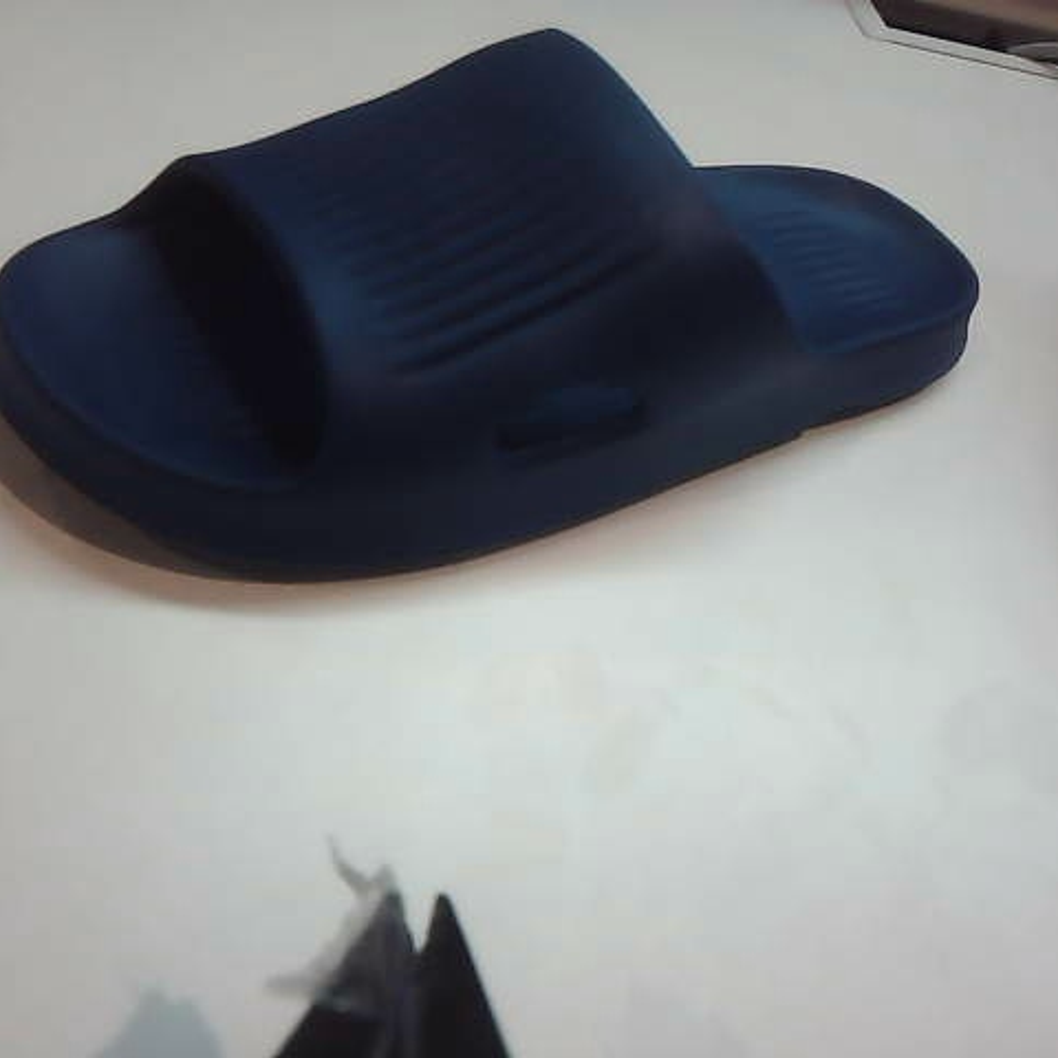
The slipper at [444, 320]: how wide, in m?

Around 0.107 m across.

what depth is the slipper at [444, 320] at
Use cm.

That's 20.0 cm.

